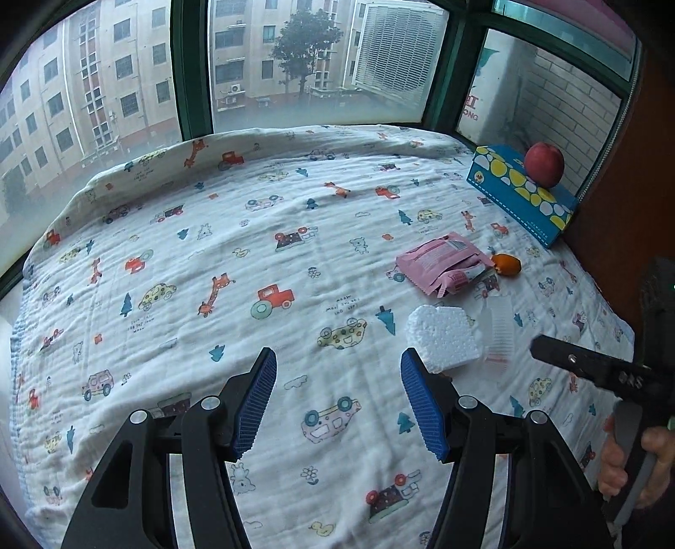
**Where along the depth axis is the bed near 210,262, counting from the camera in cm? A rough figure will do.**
Roughly 27 cm from the viewpoint.

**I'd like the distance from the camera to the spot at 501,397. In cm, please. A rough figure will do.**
I'd say 21 cm.

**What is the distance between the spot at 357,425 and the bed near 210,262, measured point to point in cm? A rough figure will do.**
roughly 23 cm

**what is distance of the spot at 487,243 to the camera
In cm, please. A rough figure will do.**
I'd say 34 cm.

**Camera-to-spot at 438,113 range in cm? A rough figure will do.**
It's roughly 56 cm from the lens.

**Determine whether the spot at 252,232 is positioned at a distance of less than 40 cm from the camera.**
Yes.

